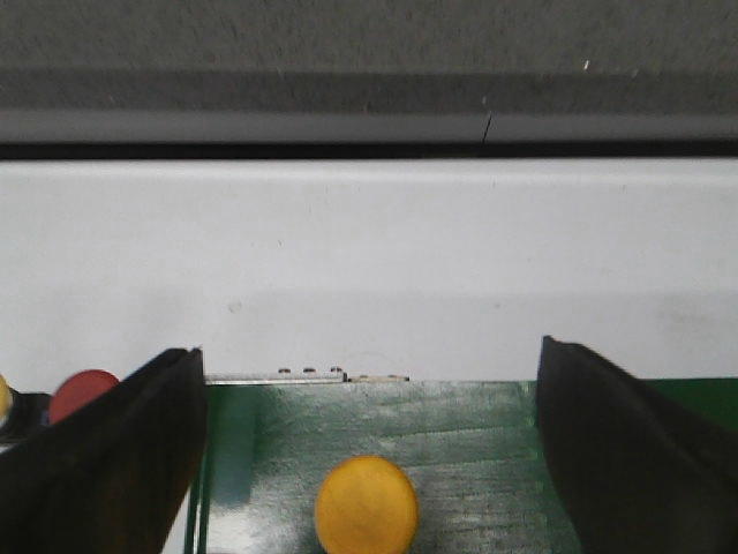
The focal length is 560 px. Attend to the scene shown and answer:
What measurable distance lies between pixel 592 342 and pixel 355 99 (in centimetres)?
22.3

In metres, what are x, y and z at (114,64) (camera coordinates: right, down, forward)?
(-0.158, -0.116, 0.352)

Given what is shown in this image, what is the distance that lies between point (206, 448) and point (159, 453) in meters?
0.209

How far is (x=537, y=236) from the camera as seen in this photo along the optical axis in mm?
408

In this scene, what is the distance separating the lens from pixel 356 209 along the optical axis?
0.419 m

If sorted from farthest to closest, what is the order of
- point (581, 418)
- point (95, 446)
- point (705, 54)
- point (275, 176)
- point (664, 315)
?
1. point (275, 176)
2. point (664, 315)
3. point (705, 54)
4. point (581, 418)
5. point (95, 446)

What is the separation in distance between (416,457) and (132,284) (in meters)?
0.234

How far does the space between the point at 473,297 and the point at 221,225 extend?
0.187m

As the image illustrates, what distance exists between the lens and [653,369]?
36.5 centimetres

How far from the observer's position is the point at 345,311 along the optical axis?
0.384 m

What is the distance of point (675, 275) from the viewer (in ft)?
1.293

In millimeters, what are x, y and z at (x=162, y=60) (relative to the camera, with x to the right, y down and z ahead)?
(-129, -118, 354)

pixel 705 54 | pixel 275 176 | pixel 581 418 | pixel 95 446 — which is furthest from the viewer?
pixel 275 176

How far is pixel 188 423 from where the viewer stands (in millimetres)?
101

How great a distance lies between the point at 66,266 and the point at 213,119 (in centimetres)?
14.6

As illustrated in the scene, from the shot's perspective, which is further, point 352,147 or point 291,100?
point 352,147

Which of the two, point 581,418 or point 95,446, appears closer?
point 95,446

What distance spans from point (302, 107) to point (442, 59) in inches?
3.85

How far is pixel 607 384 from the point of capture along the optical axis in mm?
92

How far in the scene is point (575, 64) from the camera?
1.158 feet

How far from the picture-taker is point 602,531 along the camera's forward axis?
0.090m

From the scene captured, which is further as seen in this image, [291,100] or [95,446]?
[291,100]

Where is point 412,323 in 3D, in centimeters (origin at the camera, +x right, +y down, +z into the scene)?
(2.8, 4.8, 37.9)
